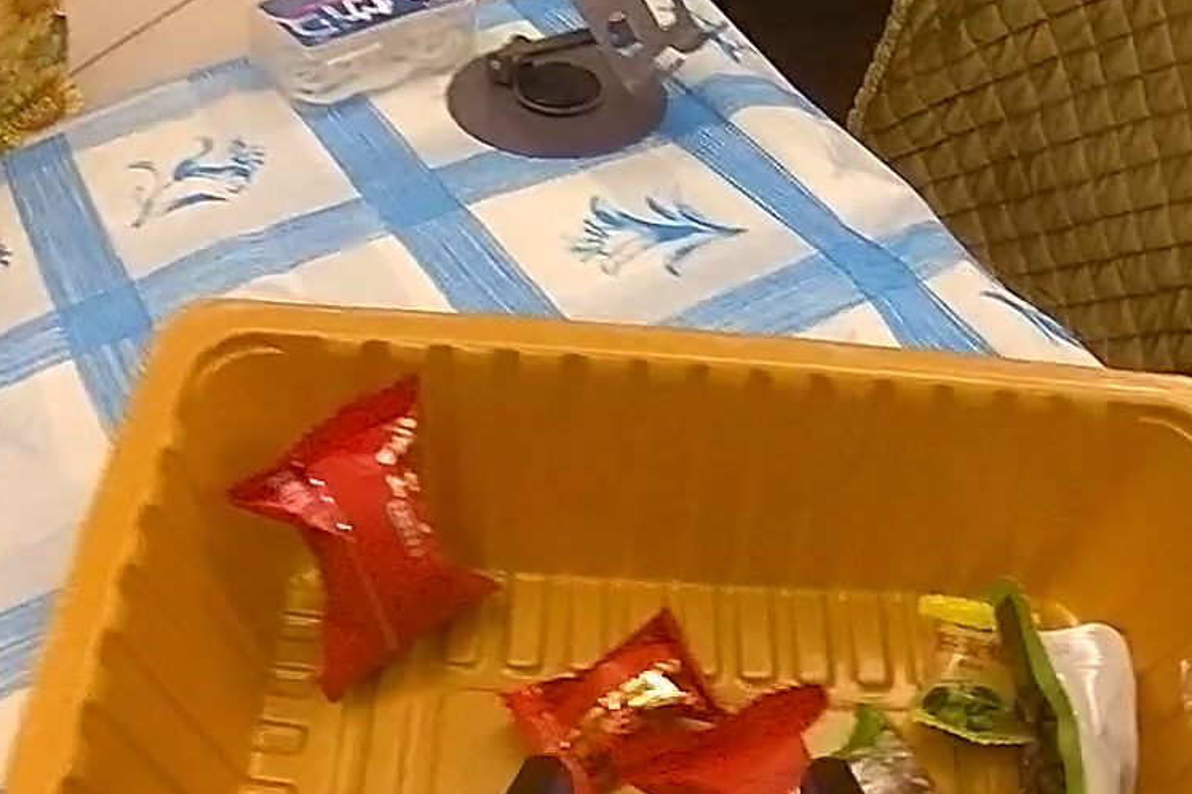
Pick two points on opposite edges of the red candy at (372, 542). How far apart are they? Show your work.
Physical size ≈ 5.5 cm
Edges: (317, 427), (419, 637)
Size in pixels = √((419 − 317)² + (637 − 427)²) = 233 px
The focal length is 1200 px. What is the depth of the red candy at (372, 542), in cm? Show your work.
Distance from the camera = focal length × physical size / size in pixels = 1200 × 5.5 / 233 = 28.3 cm
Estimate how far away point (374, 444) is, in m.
0.267
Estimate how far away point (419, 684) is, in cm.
28.7
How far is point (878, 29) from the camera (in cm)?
218.8
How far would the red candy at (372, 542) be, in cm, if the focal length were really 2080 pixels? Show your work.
Distance from the camera = focal length × physical size / size in pixels = 2080 × 5.5 / 233 = 49.1 cm
